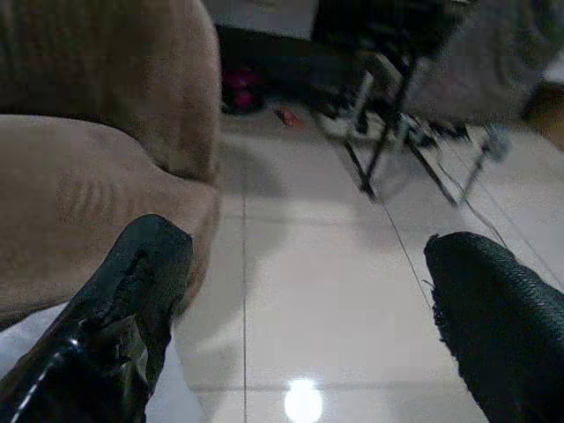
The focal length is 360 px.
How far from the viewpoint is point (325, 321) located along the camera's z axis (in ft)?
3.093

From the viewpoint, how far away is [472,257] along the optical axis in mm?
84

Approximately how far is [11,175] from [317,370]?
74.2 centimetres

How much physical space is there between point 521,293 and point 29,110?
0.981 m

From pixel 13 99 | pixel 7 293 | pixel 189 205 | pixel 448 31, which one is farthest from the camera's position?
pixel 448 31

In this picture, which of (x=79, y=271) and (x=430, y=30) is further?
(x=430, y=30)

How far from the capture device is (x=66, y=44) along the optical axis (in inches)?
28.90

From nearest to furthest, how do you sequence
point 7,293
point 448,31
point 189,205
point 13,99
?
point 7,293
point 189,205
point 13,99
point 448,31

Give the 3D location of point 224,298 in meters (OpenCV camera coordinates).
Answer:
(-0.156, 0.240, 0.943)

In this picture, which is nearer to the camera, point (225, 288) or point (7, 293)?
point (7, 293)

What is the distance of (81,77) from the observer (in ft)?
2.517

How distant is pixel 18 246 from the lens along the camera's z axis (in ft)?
1.692

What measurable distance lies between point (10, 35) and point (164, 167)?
404mm

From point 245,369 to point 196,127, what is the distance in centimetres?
55.3

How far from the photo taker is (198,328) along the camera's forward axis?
0.873 meters

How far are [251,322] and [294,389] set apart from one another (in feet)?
0.626

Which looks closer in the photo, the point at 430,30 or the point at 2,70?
the point at 2,70

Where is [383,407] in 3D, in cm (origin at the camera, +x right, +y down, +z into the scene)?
(22.9, 45.5, 80.8)

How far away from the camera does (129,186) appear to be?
65.8 cm

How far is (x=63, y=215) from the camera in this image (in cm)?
56.8

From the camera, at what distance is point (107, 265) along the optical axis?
7.7 cm

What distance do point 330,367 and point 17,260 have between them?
2.220 ft

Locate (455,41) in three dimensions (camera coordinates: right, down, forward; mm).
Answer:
(461, -445, 952)
